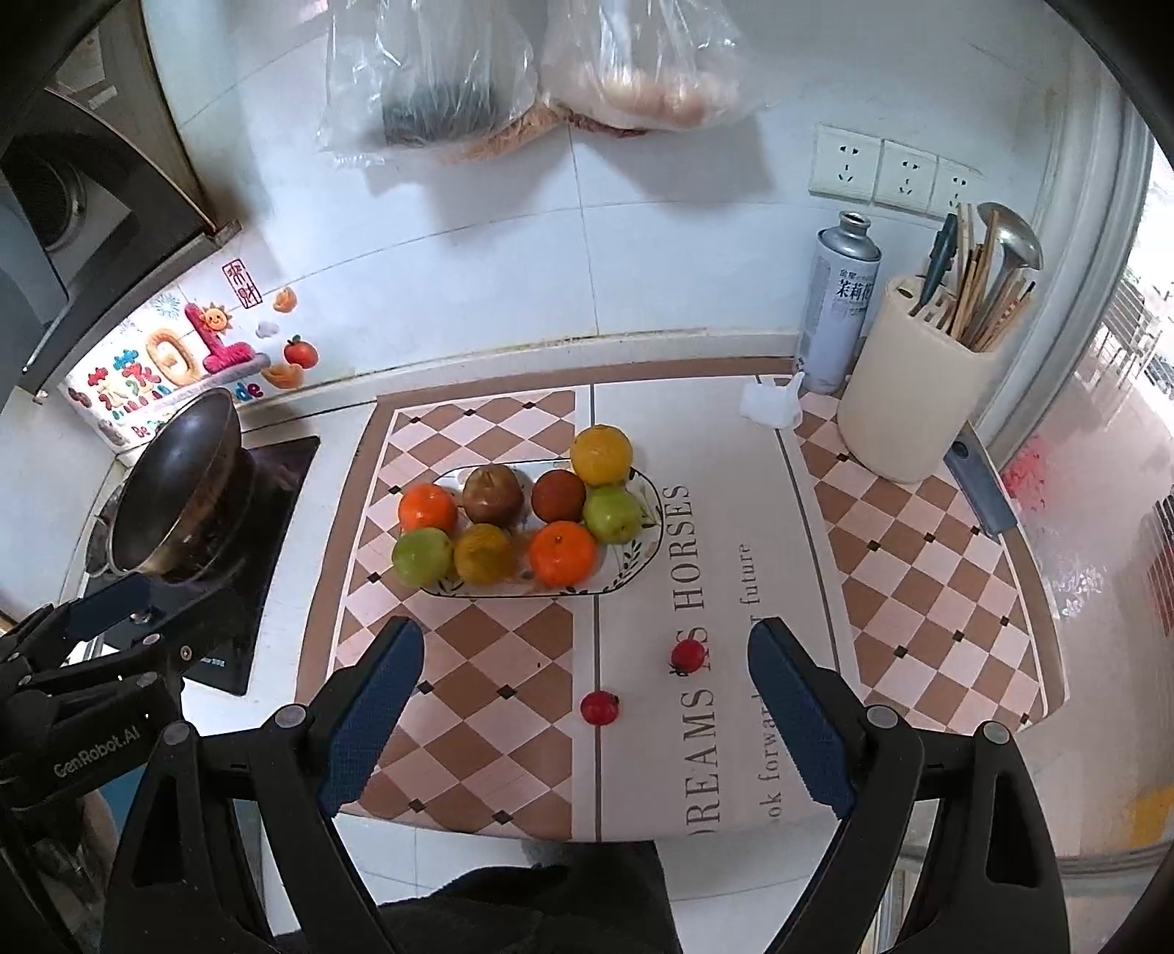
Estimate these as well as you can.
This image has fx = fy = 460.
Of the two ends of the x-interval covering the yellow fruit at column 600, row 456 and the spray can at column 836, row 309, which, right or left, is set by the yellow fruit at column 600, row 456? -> left
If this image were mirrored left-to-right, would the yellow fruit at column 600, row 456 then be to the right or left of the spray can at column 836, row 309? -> right
